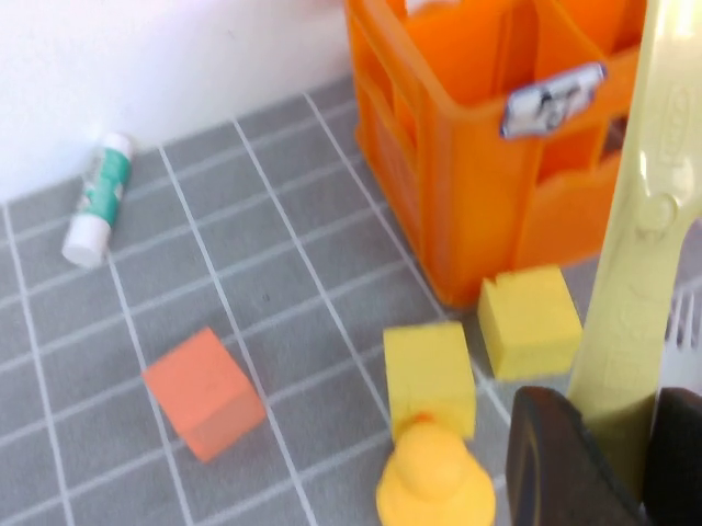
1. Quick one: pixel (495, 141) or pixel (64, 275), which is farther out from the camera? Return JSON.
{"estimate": "pixel (64, 275)"}
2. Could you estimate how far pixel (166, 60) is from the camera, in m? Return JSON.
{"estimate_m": 0.411}
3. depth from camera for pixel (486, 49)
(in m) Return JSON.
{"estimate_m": 0.375}
